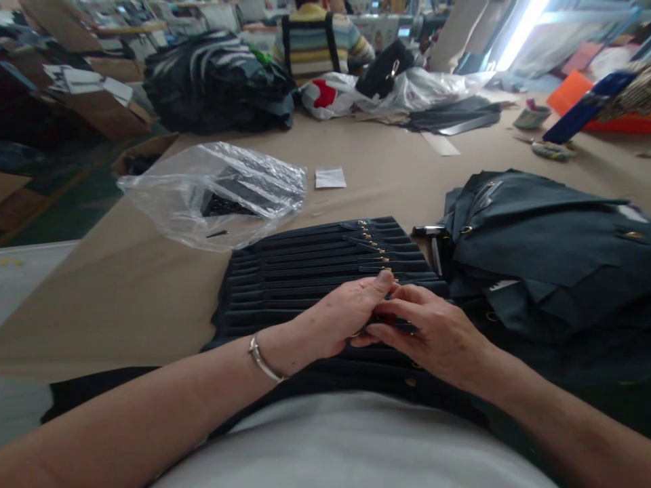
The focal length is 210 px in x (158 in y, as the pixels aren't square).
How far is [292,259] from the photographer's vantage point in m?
0.349

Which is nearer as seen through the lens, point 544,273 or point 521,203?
point 544,273

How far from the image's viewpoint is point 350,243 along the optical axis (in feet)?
1.172

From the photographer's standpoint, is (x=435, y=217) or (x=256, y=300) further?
(x=435, y=217)

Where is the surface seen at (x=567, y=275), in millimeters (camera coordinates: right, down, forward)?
(304, 53, 242)

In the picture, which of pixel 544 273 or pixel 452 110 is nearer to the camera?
pixel 544 273

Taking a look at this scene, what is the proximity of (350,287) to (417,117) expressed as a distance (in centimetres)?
86.7

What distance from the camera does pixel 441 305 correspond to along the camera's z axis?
19.5 cm

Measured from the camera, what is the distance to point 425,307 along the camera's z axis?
191mm

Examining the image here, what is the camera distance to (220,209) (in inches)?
19.87

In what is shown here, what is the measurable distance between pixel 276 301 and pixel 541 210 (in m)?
0.466

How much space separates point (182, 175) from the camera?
13.81 inches

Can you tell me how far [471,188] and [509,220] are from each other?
0.162 meters

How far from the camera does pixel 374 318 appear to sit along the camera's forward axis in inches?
8.92

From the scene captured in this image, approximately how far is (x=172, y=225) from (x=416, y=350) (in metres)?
0.465

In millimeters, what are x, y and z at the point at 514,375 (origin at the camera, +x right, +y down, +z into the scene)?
(149, 138, 152)

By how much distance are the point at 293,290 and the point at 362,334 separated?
0.435 ft

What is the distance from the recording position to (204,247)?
417mm

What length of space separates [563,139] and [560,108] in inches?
11.56

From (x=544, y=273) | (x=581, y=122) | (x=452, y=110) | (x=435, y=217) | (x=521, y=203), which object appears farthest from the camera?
(x=452, y=110)

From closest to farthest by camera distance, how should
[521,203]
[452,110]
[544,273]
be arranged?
[544,273] < [521,203] < [452,110]

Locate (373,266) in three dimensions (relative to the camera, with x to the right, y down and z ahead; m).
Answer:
(0.076, 0.047, 0.327)

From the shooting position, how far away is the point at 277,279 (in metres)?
0.328
